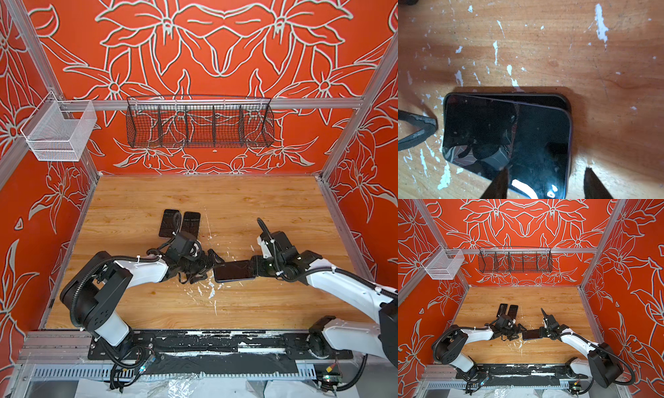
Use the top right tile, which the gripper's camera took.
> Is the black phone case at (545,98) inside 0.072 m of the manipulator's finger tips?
yes
